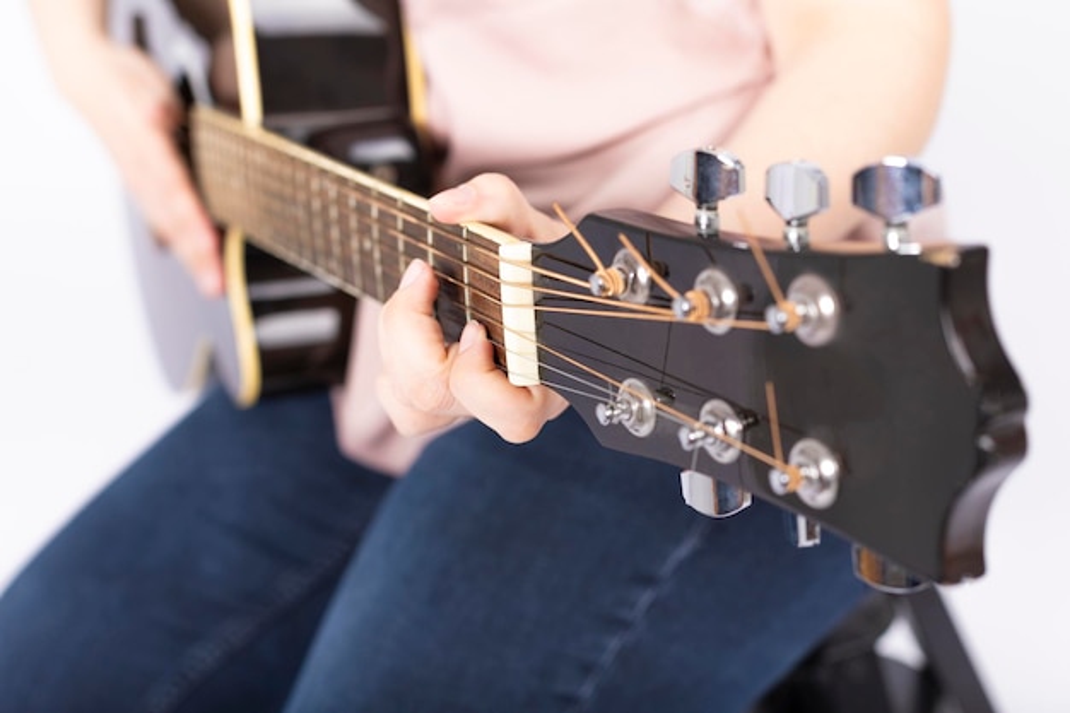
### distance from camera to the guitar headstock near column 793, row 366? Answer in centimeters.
62.6 cm

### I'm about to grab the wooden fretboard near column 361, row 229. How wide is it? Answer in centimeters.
4.9 cm

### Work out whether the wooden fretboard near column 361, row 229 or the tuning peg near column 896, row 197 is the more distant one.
the wooden fretboard

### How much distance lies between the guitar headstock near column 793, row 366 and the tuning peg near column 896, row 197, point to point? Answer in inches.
2.6 in

